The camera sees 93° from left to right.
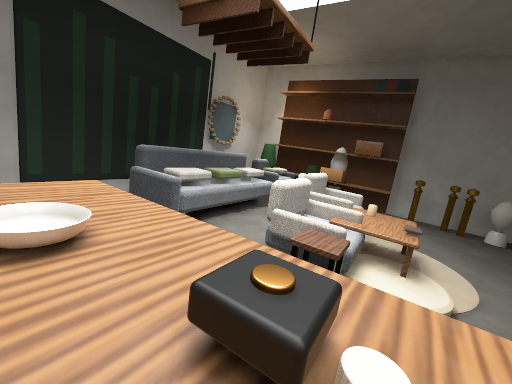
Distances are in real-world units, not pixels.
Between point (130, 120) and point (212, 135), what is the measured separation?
6.504 feet

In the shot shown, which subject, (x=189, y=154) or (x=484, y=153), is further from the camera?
(x=484, y=153)

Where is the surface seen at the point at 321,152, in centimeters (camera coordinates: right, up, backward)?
(168.8, 101.8, -625.4)

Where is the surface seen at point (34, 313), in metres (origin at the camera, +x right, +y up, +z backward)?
(-0.302, -0.166, -0.331)

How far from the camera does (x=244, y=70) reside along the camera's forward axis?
251.64 inches

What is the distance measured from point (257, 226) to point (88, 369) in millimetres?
3338

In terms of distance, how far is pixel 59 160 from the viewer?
11.279ft

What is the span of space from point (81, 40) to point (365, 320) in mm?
4547

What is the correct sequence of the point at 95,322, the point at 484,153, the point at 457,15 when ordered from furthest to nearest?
the point at 484,153 → the point at 457,15 → the point at 95,322

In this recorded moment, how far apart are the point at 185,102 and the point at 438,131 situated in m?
5.435

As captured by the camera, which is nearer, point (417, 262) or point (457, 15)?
point (417, 262)

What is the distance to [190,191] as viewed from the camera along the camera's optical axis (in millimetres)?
3111

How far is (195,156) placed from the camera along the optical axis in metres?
4.073

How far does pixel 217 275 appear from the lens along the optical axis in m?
0.323

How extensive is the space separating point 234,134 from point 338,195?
3.414 m

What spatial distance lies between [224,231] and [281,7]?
2.873m

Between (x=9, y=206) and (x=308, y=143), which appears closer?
(x=9, y=206)

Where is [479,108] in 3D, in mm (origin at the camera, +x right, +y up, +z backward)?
(4485, 1676, -4869)

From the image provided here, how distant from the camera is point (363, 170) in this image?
5757mm

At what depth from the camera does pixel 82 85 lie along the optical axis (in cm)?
347.1

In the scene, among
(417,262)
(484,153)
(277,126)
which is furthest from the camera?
(277,126)

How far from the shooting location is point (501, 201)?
4810mm

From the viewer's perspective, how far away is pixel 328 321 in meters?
0.295
